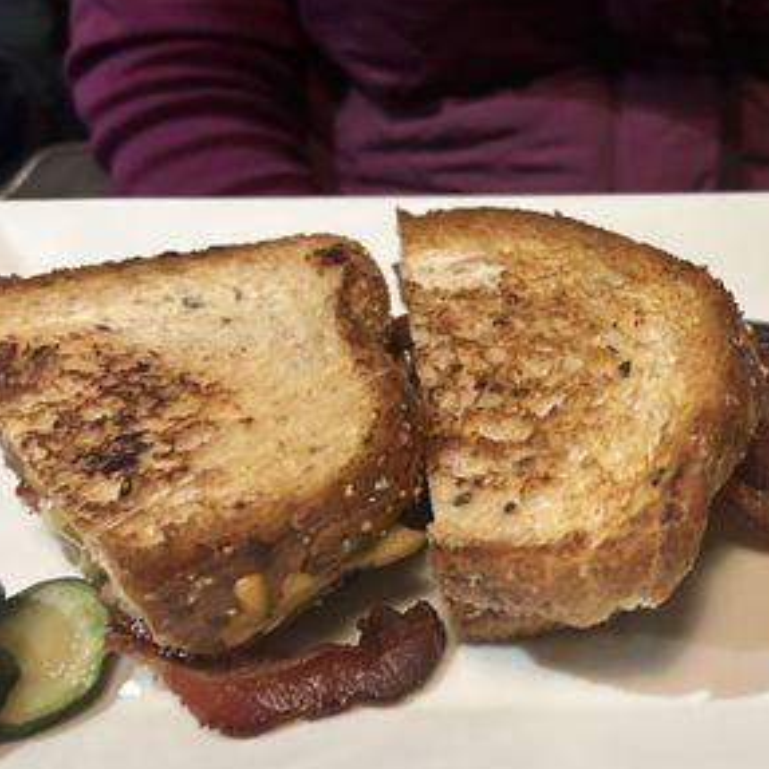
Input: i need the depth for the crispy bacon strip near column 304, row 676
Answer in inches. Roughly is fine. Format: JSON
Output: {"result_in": 16}
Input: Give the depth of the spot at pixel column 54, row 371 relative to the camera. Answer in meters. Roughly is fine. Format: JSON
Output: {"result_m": 0.45}
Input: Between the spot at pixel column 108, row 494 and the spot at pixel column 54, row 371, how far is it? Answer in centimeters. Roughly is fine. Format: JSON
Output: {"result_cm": 5}
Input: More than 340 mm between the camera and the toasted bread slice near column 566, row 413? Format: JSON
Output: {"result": true}
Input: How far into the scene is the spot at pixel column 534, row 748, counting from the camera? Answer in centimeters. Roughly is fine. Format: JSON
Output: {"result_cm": 40}
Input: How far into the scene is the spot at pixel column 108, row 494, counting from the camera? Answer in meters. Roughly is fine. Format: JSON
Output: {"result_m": 0.42}
